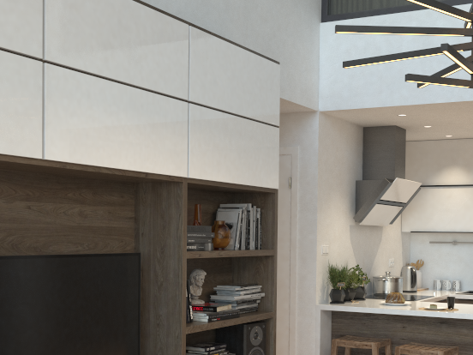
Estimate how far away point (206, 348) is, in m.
4.471
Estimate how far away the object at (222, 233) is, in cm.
446.7
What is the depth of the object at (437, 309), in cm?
587.2
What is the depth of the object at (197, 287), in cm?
442.3
